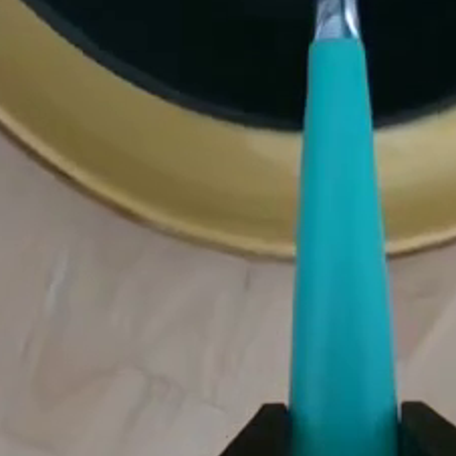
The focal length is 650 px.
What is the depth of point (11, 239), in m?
0.205
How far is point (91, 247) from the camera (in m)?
0.211
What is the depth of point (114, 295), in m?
0.219
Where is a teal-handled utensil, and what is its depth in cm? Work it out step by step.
Position in the image: (342, 216)
Opposite edges: (293, 316), (390, 316)
Apparent span = 390 − 293 = 97 px
Real span ≈ 1.6 cm
Distance = focal length × real span ÷ apparent span = 650 × 1.6 ÷ 97 = 10.7 cm
